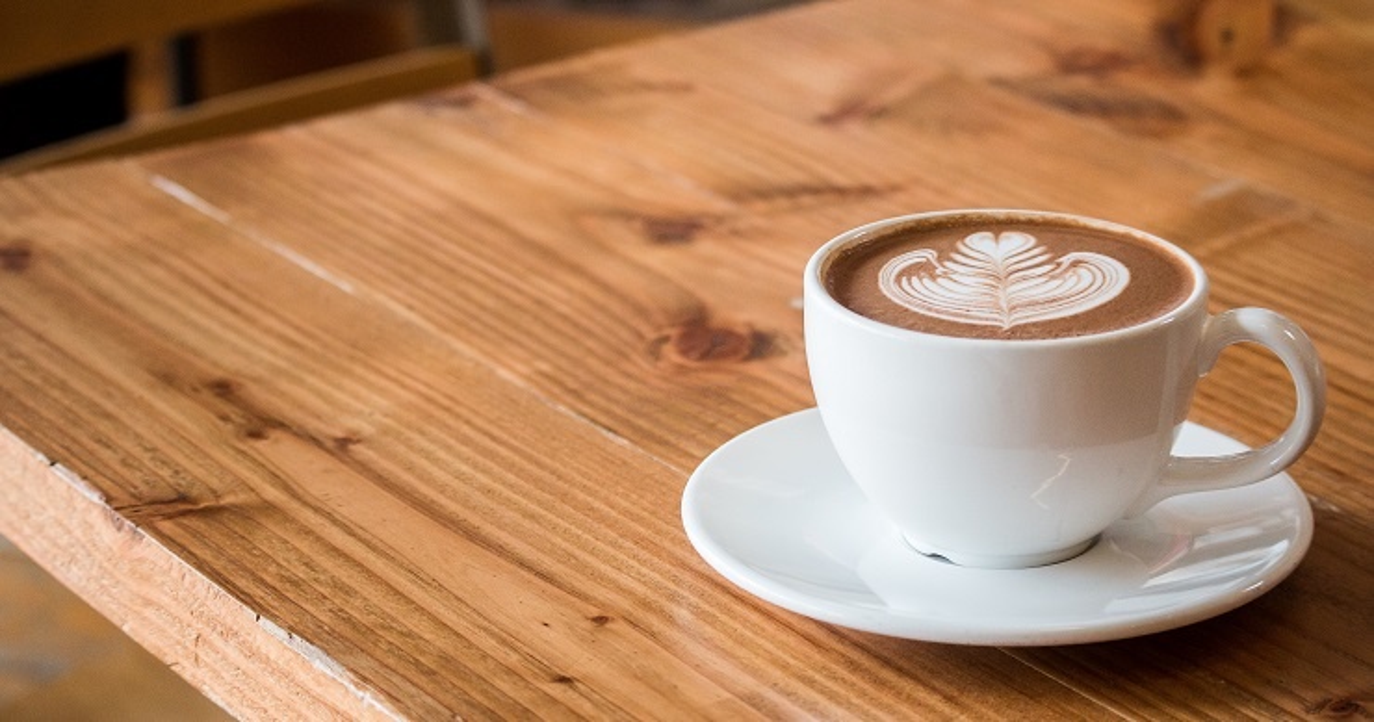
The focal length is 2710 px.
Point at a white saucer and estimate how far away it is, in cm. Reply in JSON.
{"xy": [927, 598], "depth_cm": 63.6}
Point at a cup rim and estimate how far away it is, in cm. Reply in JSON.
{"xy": [999, 212], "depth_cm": 69.4}
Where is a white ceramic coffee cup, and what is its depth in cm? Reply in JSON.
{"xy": [1031, 414], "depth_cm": 62.4}
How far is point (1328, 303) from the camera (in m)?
0.83
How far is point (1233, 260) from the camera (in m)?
0.87
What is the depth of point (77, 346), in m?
0.80
